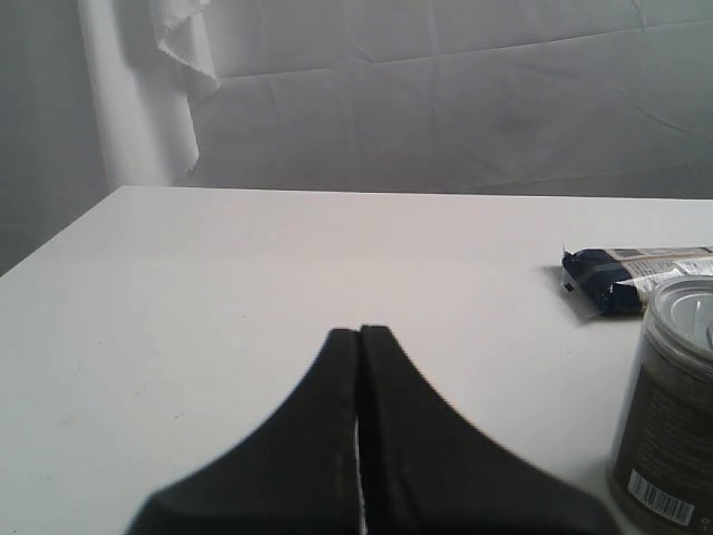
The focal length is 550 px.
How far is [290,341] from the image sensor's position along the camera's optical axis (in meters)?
0.428

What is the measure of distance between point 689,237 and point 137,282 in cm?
54.0

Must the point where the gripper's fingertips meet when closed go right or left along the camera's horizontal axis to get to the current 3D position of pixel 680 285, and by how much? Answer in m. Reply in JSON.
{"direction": "right", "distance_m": 0.162}

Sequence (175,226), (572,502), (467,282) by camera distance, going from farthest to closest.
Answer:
(175,226) > (467,282) > (572,502)

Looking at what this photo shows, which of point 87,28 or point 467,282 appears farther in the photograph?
point 87,28

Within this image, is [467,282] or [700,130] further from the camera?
[700,130]

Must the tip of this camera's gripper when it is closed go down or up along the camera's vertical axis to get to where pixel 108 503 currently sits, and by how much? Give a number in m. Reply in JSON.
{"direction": "down", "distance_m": 0.116}

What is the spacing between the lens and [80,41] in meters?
0.827

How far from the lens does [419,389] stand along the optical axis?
90 mm

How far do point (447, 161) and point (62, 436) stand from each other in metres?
0.738

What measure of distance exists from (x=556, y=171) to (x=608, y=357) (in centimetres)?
61.7

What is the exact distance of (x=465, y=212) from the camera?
0.621 metres

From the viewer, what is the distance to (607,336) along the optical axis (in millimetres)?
421

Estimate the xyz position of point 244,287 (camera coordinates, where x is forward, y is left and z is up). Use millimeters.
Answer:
(502, 101, -40)

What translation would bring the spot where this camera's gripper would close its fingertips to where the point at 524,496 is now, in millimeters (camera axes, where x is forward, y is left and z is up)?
(-62, -16, 5)

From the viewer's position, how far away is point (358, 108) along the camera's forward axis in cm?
91.1

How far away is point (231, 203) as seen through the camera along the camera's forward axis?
66.7 cm

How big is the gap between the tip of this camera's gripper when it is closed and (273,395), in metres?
0.276

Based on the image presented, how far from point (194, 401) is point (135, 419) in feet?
0.125

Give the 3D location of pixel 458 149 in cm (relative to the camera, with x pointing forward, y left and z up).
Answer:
(93.9, -17.8, 15.9)

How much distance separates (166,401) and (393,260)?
0.245m

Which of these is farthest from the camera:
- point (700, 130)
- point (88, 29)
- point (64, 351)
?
point (700, 130)

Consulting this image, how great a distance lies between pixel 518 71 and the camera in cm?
88.5

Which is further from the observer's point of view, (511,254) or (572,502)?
(511,254)

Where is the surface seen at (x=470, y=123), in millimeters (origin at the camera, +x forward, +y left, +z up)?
(921, -195, 200)

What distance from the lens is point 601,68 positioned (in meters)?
0.883

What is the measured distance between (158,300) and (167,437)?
0.532 feet
